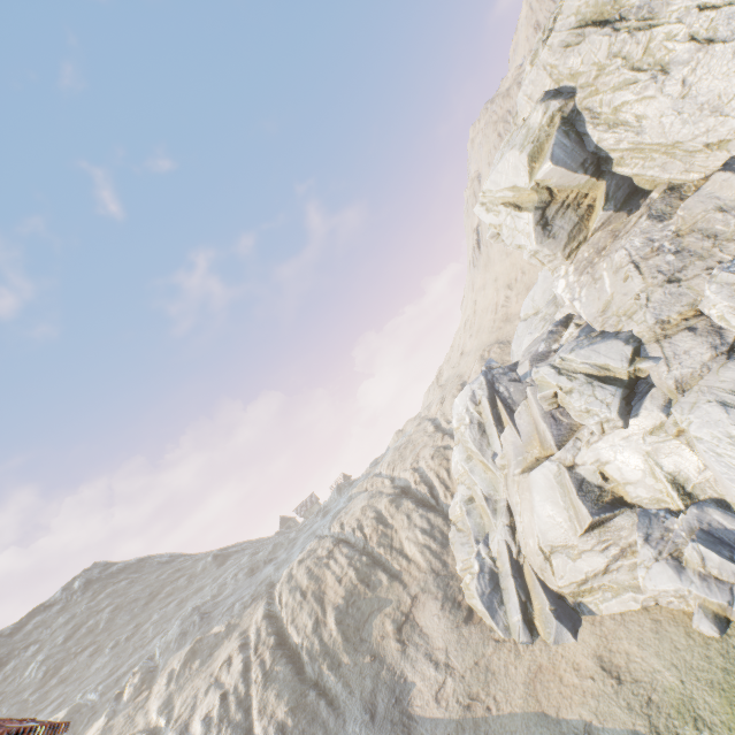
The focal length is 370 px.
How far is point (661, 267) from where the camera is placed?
18.1 metres

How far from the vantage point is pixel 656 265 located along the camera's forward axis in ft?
60.1

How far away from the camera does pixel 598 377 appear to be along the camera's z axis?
19.0 meters

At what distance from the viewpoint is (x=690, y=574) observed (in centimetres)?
1339

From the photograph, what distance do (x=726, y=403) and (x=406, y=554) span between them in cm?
2363

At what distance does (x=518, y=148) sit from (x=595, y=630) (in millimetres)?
26093

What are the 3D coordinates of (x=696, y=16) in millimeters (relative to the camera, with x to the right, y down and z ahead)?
(13745, -14640, 15363)

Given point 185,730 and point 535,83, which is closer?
point 535,83

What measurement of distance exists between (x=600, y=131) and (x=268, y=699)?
132 feet

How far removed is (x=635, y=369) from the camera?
17684mm

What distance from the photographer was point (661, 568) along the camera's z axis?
14.2 meters

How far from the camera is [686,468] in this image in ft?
49.7

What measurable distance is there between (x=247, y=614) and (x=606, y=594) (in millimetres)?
37311

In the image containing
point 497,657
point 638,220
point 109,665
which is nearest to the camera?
point 497,657

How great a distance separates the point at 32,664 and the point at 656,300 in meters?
101

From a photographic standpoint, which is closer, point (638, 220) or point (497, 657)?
point (497, 657)

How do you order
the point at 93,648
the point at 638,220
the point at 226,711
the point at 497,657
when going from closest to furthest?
the point at 497,657 < the point at 638,220 < the point at 226,711 < the point at 93,648

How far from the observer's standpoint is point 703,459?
1431cm

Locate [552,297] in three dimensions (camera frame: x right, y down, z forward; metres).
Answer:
(15.36, -5.80, 30.49)

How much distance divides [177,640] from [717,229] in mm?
60548

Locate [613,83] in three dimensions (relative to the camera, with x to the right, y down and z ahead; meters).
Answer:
(12.46, -14.36, 18.60)

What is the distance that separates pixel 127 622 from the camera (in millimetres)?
65201

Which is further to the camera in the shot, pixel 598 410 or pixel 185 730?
pixel 185 730
